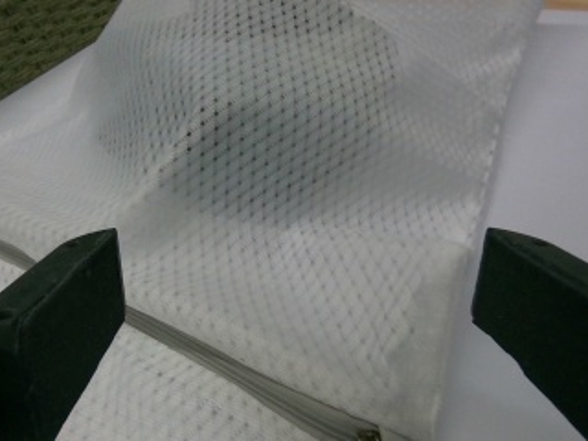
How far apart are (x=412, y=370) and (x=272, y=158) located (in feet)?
0.358

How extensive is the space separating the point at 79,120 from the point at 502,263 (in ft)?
1.015

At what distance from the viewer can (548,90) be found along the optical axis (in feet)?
0.919

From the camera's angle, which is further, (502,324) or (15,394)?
(502,324)

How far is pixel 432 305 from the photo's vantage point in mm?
170

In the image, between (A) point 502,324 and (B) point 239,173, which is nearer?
(A) point 502,324

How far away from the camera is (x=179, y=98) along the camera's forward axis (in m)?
0.194

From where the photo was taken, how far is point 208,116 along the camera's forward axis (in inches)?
7.12

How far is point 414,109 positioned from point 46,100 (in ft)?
1.110

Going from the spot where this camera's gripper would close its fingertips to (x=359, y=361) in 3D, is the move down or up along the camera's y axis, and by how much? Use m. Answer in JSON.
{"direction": "down", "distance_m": 0.047}

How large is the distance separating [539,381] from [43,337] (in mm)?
92

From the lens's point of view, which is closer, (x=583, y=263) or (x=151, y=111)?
(x=583, y=263)

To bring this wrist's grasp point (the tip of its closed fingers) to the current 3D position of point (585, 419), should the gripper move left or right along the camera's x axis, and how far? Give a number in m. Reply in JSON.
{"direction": "right", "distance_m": 0.049}

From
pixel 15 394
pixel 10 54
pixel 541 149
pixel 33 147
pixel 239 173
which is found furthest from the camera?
pixel 10 54

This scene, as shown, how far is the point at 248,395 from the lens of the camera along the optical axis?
0.517 ft

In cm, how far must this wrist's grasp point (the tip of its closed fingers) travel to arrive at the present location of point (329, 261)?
7.8

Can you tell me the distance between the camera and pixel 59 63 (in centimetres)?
41.7

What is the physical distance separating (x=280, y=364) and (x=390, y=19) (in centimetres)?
19.9

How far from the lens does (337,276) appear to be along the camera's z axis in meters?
0.182

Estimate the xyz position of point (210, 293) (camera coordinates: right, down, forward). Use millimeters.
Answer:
(-38, 33, 180)

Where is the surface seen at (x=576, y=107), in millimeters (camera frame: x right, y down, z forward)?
(178, -72, 265)

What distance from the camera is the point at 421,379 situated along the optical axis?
0.151 meters

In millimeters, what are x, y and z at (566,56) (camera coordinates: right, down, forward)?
(199, -120, 306)

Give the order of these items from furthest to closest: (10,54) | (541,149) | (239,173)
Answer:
(10,54) > (541,149) > (239,173)

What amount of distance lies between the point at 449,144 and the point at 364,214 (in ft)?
0.219

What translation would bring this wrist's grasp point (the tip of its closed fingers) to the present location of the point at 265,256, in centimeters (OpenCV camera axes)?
(-1.4, 1.1, 7.8)

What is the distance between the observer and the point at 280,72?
19.3 cm
